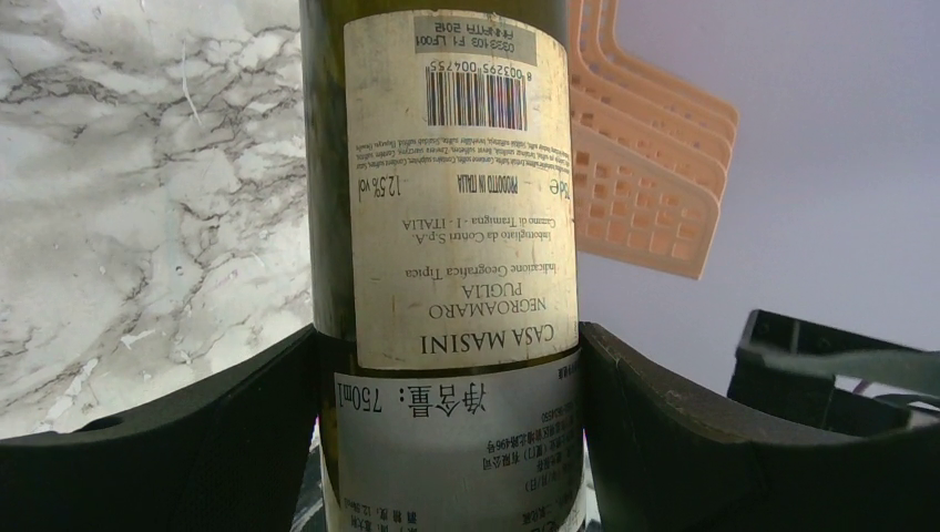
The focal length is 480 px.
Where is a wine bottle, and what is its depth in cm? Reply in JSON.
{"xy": [439, 119], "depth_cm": 10.2}
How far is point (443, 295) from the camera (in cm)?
10.2
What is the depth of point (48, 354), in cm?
22.7
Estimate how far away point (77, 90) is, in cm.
21.1
